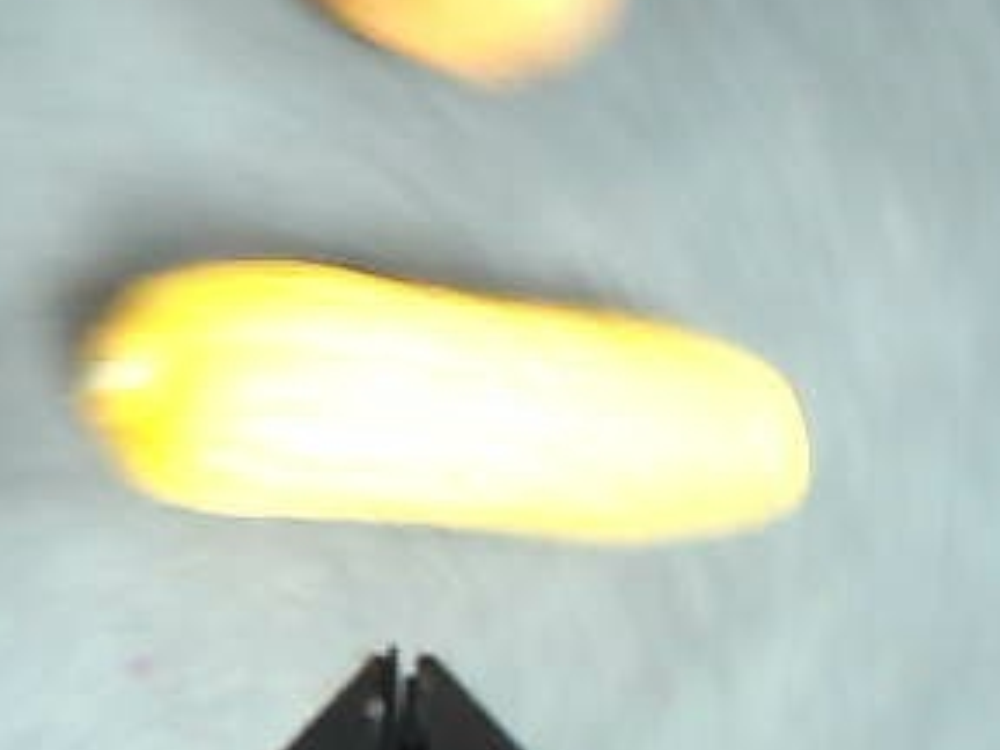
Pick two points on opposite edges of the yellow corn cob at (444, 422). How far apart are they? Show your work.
Real size ≈ 3.8 cm
Opposite edges: (437, 522), (454, 294)
Apparent size = √((454 - 437)² + (522 - 294)²) = 229 px
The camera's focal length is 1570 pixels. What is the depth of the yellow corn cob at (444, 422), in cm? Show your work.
Depth = focal length × real size / apparent size = 1570 × 3.8 / 229 = 26.1 cm
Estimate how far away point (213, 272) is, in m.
0.25
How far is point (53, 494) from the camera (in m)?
0.26
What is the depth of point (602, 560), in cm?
30.3
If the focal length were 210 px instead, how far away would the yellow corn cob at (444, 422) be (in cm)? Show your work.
Depth = focal length × real size / apparent size = 210 × 3.8 / 229 = 3.5 cm
